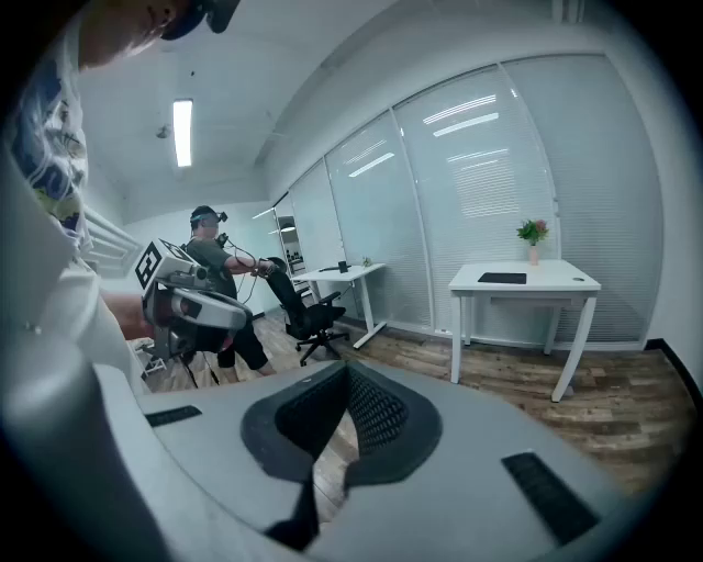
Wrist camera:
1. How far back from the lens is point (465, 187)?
Looks like 112.6cm.
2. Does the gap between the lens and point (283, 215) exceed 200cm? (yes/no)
Yes.
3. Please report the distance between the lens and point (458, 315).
It's roughly 91.4cm from the lens.
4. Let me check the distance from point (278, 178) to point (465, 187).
Around 364.9cm.
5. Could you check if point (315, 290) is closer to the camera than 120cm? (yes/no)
No.
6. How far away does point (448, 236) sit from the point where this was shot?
The depth is 135.5cm.
